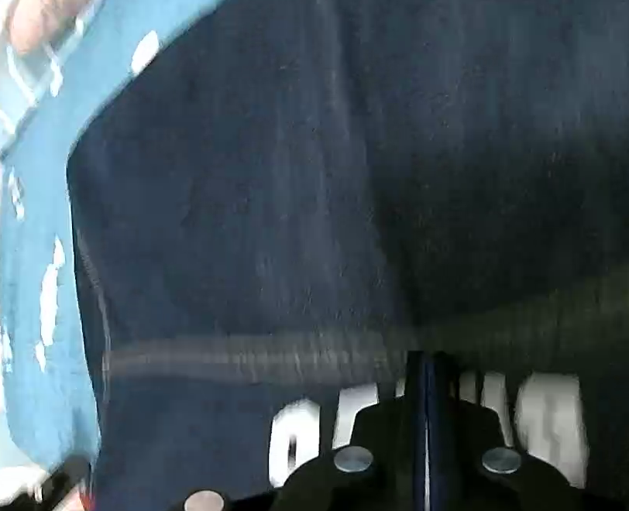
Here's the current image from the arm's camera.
The z-distance from the camera to the spot at (378, 365) is 13.6 centimeters.
The estimated depth of the spot at (336, 236) from the camera is 15.2 centimeters.
The camera's distance to the spot at (180, 60) comes out to 22.5 centimeters.
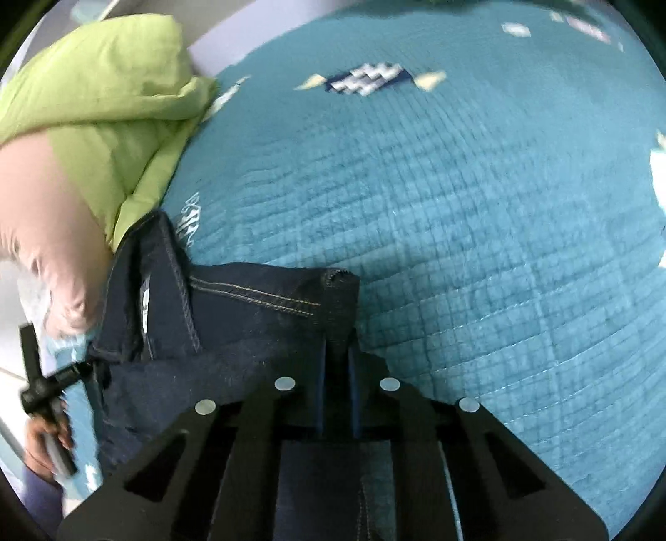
The z-distance from the camera to the spot at (416, 105) is 16.6 centimeters.
The estimated depth of the spot at (388, 358) from the camera is 11.7 centimeters.
The camera's distance to the spot at (500, 362) comes out to 9.3 centimeters.
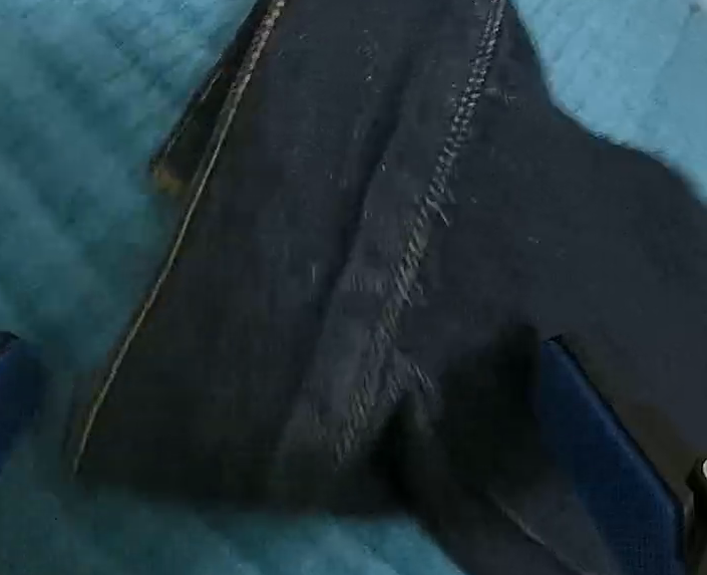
The z-distance from the camera to the spot at (145, 278) is 11.8 centimeters.
The estimated depth of the spot at (668, 223) from the camera is 16.2 centimeters.
The camera's distance to the spot at (600, 470) comes out to 9.4 centimeters.
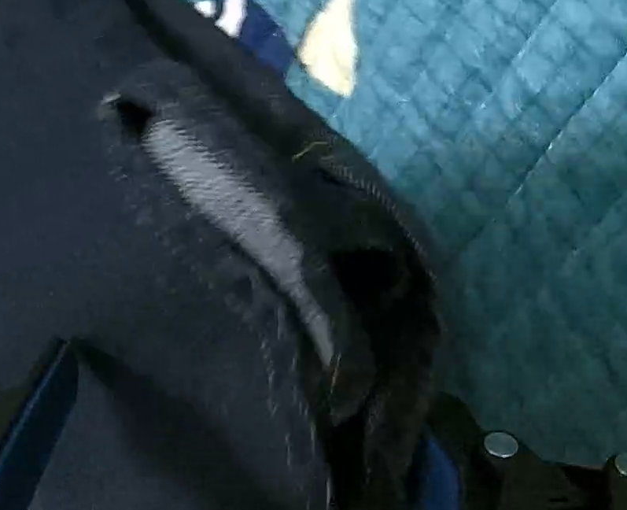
The z-distance from the camera to the spot at (463, 190) is 10.6 centimeters.
The estimated depth of the spot at (556, 207) from the camera is 9.3 centimeters.
The camera's distance to the spot at (359, 131) comes out to 12.3 centimeters.
